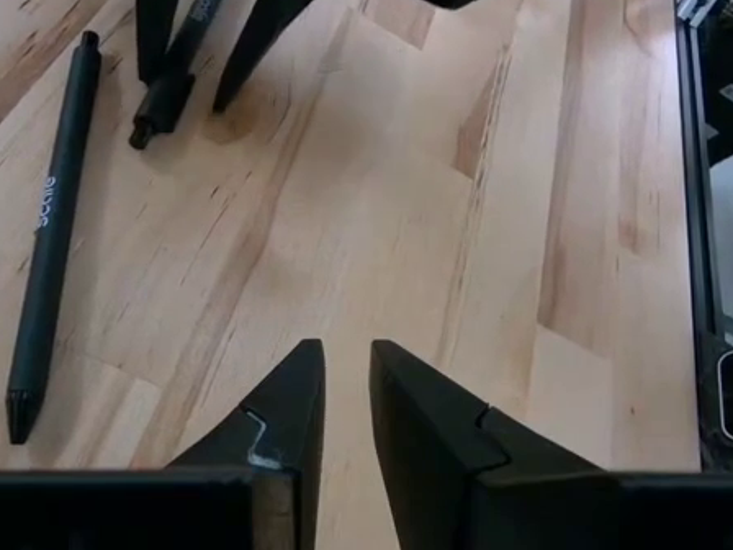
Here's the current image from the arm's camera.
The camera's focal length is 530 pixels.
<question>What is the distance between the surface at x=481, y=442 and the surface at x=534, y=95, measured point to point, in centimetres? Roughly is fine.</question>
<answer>28</answer>
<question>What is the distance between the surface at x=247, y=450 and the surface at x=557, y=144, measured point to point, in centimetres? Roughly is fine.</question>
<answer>28</answer>
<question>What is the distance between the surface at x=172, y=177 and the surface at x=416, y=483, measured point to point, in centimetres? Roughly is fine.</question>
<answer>15</answer>
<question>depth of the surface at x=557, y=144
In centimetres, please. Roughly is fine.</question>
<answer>30</answer>
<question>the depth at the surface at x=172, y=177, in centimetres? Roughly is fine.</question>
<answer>19</answer>
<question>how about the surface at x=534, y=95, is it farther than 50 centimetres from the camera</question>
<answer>No</answer>
